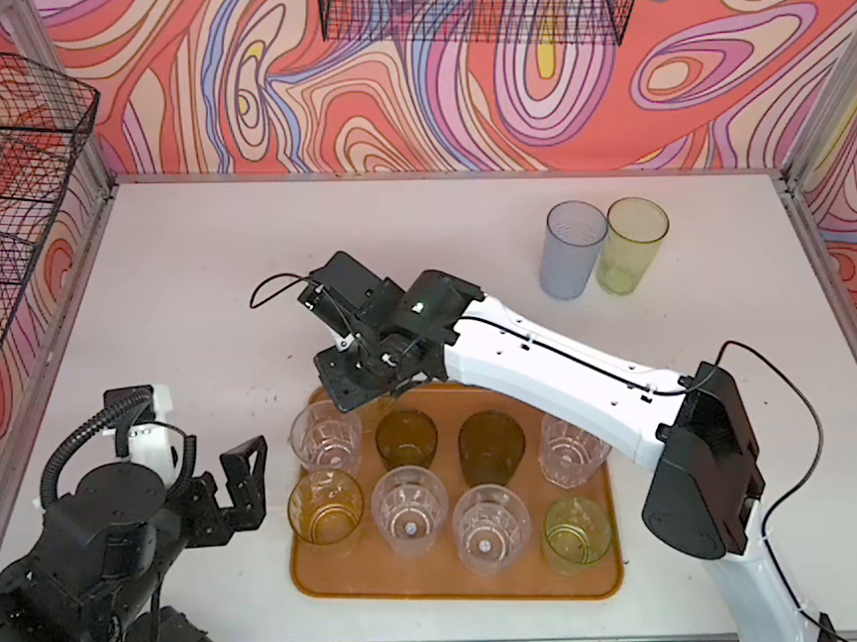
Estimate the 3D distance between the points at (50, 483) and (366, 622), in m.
0.468
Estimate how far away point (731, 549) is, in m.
0.525
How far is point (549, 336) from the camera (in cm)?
56.8
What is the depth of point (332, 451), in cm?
91.7
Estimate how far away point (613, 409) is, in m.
0.523
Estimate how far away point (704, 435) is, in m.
0.570
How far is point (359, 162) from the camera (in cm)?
126.0
